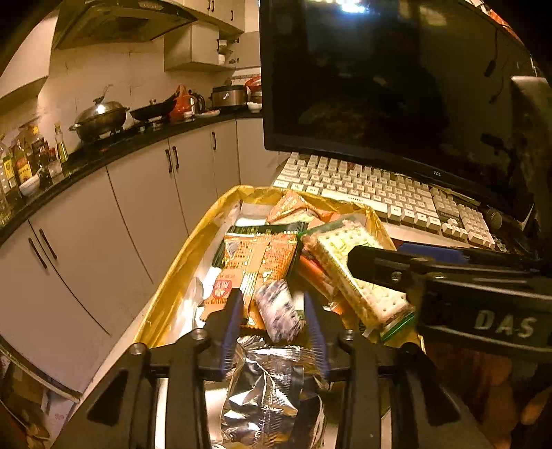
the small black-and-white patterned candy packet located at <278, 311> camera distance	11.7 cm
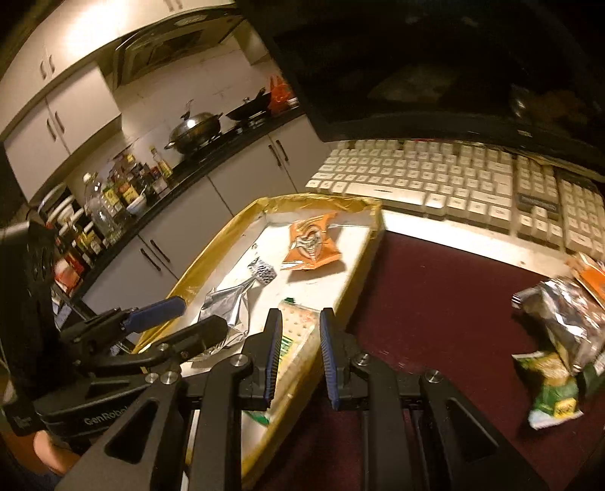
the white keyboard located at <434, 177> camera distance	23.1 cm
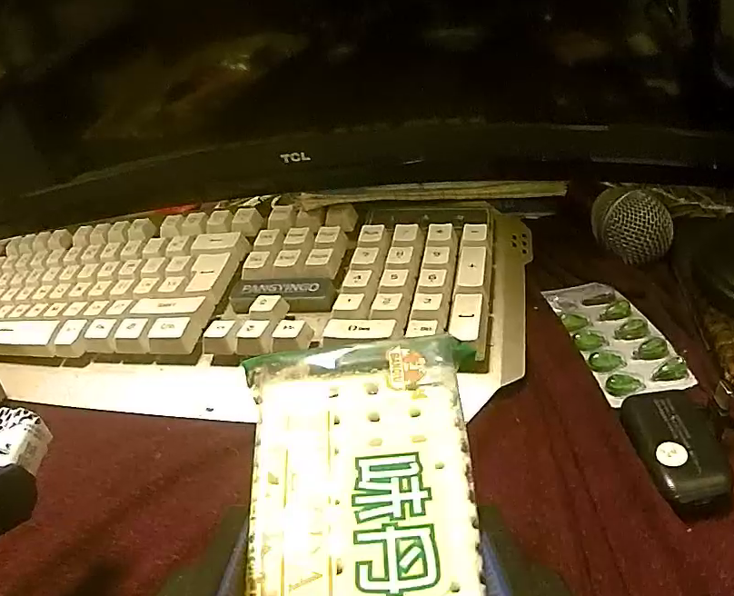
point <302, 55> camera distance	31.4 cm
